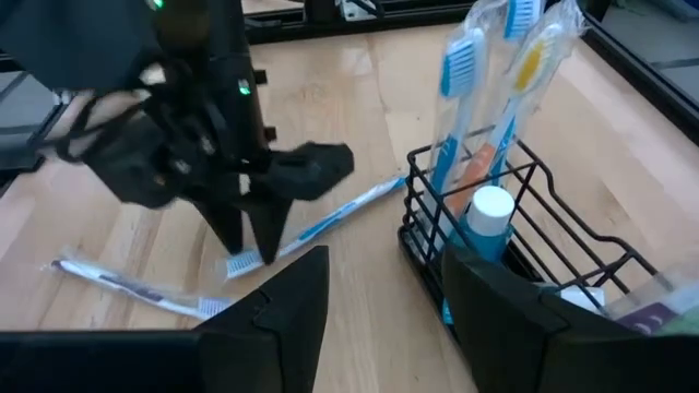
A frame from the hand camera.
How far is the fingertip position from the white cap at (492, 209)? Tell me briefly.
10.9 cm from the fingertips.
